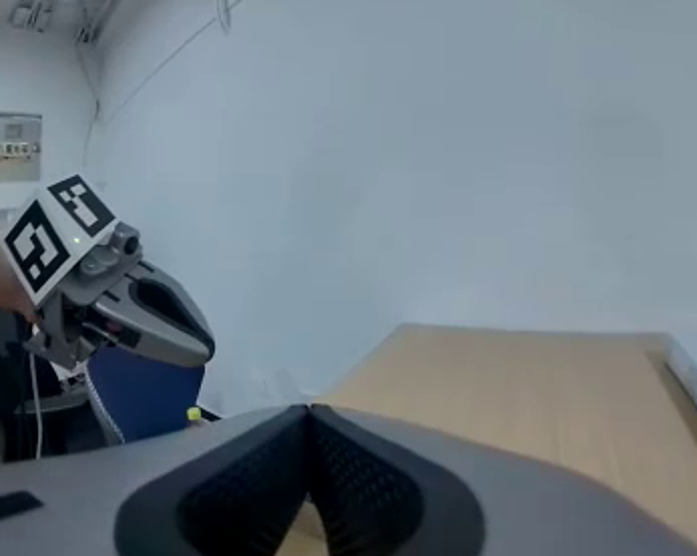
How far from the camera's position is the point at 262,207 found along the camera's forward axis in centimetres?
112.5

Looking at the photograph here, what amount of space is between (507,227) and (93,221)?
2.697 feet

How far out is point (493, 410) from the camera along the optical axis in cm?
44.7

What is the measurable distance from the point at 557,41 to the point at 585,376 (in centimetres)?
78.6

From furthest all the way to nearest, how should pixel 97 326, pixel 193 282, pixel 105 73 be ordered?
pixel 105 73 → pixel 193 282 → pixel 97 326

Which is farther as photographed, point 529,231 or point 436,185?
point 436,185

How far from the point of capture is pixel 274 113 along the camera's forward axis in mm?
1027

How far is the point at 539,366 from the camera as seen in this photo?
0.561 m

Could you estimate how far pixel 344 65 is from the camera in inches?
33.95

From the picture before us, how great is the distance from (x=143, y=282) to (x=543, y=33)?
1.001 m

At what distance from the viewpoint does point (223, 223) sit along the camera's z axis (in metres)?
1.250

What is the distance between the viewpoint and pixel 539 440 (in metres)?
0.359

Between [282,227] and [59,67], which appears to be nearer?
[282,227]

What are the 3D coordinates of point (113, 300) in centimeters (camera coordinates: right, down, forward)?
(-18.5, 2.0, 20.1)

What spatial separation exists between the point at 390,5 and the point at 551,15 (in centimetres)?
47.9

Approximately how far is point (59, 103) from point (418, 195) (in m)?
2.933

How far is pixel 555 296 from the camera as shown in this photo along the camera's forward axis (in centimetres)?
70.2

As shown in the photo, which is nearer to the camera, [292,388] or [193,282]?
[292,388]

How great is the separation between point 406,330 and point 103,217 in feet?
2.560

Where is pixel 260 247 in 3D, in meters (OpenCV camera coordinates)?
(-0.349, -0.118, 1.161)

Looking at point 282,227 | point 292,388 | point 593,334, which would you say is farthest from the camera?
point 292,388

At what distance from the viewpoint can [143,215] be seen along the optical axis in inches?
63.61

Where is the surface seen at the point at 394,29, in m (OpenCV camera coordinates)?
(0.158, -0.756, 0.761)
